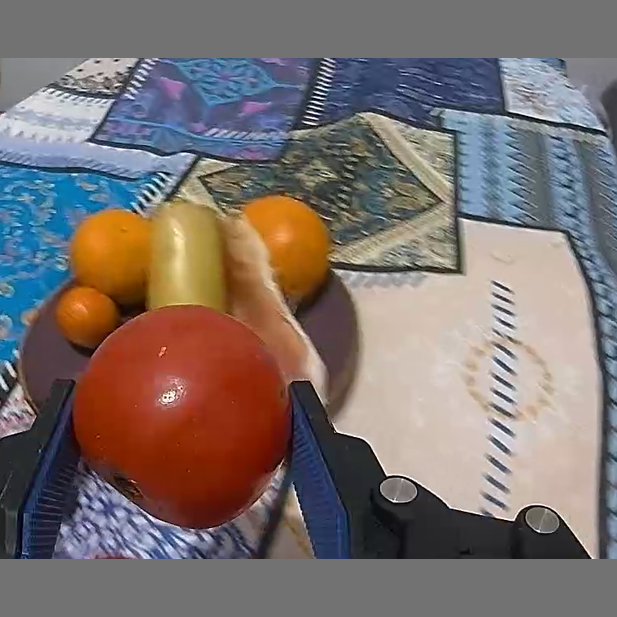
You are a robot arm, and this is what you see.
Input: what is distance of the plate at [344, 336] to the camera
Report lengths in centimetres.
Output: 27.1 cm
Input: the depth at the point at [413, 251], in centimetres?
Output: 34.5 cm
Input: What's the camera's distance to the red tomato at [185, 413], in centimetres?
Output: 9.0 cm
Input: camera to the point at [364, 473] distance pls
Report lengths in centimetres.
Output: 8.7 cm
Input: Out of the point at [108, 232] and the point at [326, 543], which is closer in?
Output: The point at [326, 543]
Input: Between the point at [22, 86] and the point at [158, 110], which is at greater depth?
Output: The point at [22, 86]
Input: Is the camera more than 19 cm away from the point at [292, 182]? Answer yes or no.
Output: Yes
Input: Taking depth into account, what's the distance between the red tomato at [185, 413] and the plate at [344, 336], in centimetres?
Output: 18.6 cm
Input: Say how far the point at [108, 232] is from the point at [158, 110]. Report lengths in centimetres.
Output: 24.8 cm
